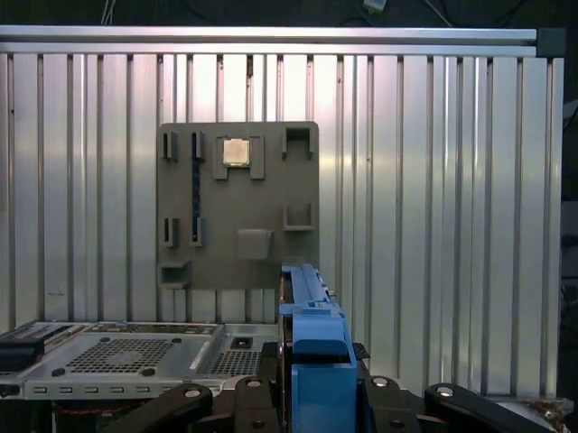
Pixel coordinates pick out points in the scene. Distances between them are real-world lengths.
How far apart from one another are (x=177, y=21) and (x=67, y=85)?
100.8 centimetres

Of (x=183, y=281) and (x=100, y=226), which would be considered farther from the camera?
(x=100, y=226)

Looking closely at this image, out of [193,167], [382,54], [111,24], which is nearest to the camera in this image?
[193,167]

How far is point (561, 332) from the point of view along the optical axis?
1265 mm

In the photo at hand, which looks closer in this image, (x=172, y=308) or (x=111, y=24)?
(x=172, y=308)

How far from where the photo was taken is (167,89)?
475mm

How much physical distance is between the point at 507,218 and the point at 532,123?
0.133 metres

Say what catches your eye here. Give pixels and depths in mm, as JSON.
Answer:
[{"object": "disk", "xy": [312, 362], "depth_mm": 119}]

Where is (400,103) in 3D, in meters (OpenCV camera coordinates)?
(0.151, -0.159, 0.477)

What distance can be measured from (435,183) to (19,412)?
612 millimetres

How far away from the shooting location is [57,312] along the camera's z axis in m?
0.476

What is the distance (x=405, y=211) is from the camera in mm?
476

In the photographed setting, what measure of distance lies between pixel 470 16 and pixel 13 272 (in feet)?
5.161

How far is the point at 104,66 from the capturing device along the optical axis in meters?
0.472

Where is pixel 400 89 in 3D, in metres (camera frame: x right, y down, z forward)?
(0.152, -0.177, 0.478)

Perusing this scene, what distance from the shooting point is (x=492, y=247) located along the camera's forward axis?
1.567ft

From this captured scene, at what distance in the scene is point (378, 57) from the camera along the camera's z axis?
47.3 centimetres

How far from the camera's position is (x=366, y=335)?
0.479 meters
